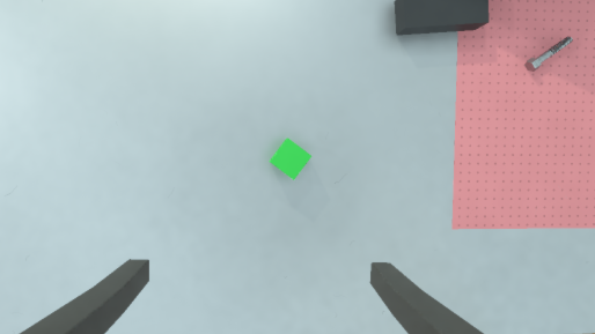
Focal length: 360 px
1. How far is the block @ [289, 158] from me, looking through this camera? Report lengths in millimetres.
Estimated at 361 millimetres.
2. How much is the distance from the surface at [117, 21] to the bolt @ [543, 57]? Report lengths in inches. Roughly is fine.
The distance is about 18 inches.
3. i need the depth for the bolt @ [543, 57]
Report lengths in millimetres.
404 millimetres, roughly.
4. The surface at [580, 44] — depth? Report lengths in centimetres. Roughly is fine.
It's about 42 centimetres away.
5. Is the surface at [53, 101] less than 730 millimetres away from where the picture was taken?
yes
